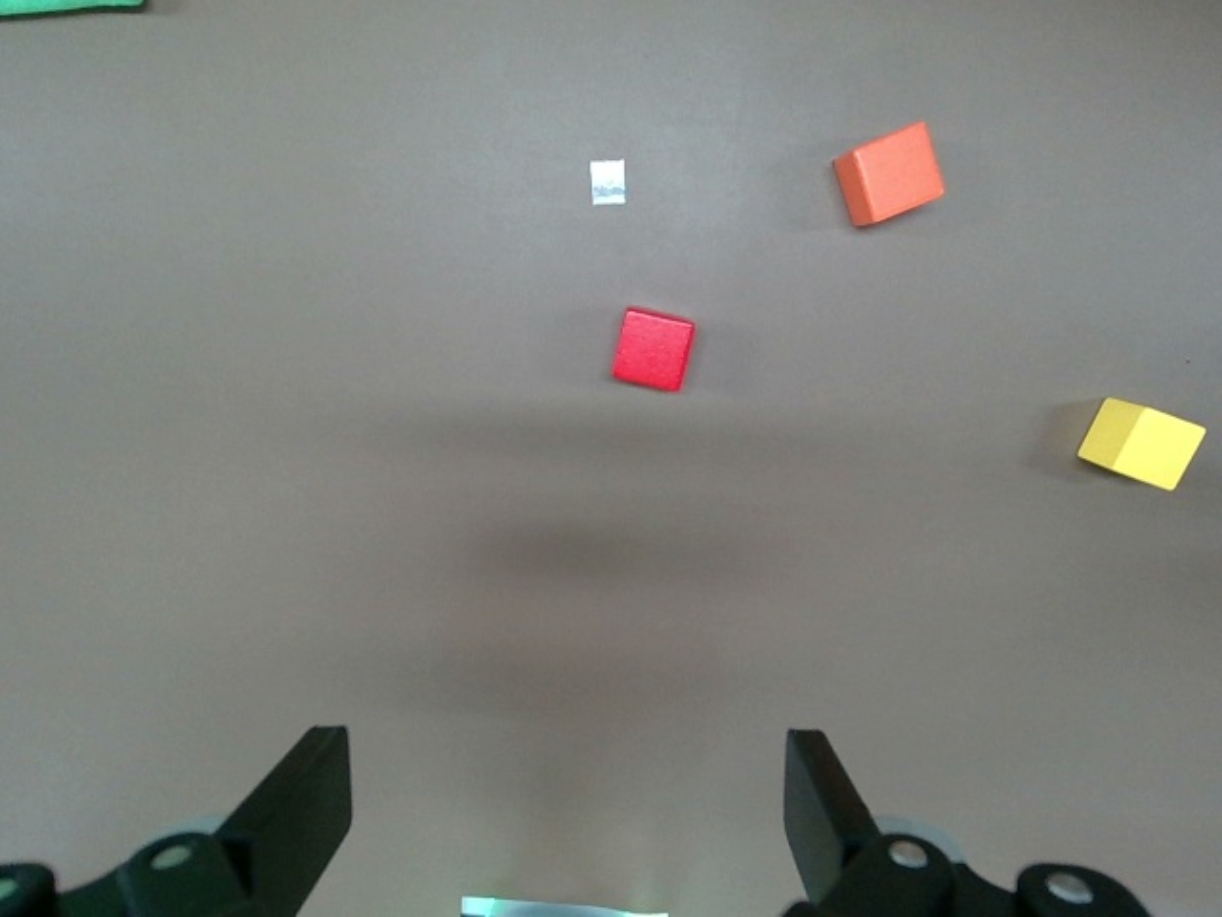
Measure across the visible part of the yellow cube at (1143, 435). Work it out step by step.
Actual size ≈ 4.9 cm
Endpoints: (1129, 477), (1153, 410)
Apparent size = sqrt((1153 - 1129)^2 + (477 - 410)^2) = 71 px
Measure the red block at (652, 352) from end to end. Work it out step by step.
Actual size ≈ 5.1 cm
Endpoints: (645, 384), (662, 313)
Apparent size = sqrt((662 - 645)^2 + (384 - 313)^2) = 73 px
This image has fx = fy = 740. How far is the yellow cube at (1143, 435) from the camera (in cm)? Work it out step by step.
Distance from the camera = focal length * actual size / apparent size = 740 * 4.9 / 71 = 51.1 cm
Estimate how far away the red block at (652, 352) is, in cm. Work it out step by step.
Distance from the camera = focal length * actual size / apparent size = 740 * 5.1 / 73 = 51.7 cm
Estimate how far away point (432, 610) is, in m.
0.619
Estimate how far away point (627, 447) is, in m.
0.580
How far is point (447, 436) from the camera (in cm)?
58.0
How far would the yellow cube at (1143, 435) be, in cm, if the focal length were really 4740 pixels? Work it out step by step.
Distance from the camera = focal length * actual size / apparent size = 4740 * 4.9 / 71 = 327.1 cm
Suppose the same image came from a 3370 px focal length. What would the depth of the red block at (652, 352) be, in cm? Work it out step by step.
Distance from the camera = focal length * actual size / apparent size = 3370 * 5.1 / 73 = 235.4 cm
